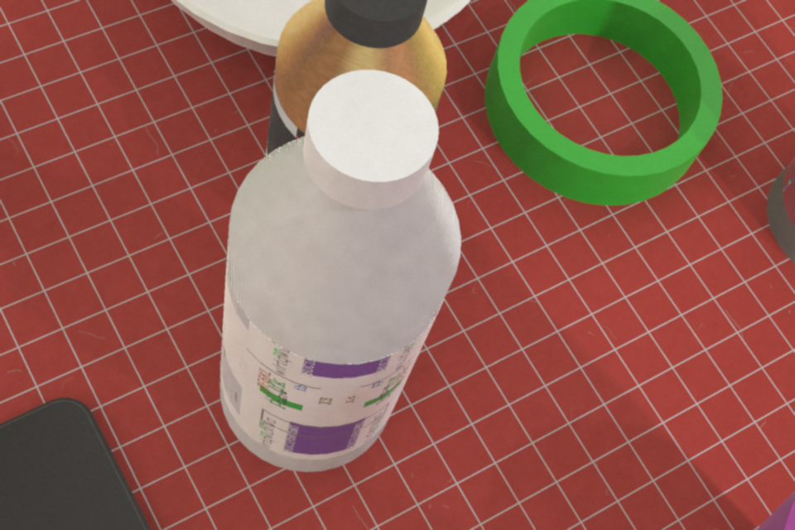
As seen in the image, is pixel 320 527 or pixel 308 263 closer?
pixel 308 263

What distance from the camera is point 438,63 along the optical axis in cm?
37.6

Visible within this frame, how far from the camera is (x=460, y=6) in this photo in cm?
45.2

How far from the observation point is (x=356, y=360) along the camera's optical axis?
0.317 metres

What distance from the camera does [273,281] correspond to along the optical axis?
0.980 ft

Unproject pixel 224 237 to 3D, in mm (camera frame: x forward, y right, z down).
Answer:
(446, -65, -10)

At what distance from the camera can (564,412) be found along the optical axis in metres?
0.436

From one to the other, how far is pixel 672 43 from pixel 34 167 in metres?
0.263

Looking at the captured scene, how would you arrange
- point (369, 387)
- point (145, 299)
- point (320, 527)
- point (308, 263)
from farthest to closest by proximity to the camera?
point (145, 299), point (320, 527), point (369, 387), point (308, 263)

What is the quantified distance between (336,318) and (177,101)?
20.0cm

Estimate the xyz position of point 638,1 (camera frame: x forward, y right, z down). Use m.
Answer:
(0.496, 0.101, -0.111)

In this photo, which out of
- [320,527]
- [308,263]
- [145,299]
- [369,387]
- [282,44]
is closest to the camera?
[308,263]

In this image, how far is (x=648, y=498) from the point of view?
0.427 metres

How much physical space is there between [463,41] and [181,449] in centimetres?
21.1

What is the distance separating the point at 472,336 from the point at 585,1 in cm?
15.4

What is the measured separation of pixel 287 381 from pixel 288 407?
0.066 ft

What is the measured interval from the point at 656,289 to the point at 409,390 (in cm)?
10.9

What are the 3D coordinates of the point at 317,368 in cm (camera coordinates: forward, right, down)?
(32.2, -2.2, 2.8)

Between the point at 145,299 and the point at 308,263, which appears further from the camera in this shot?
the point at 145,299

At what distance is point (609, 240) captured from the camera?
0.471 meters

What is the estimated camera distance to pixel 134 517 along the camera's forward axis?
15.26 inches

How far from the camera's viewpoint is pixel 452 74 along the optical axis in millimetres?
495

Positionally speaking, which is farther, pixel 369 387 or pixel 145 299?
pixel 145 299
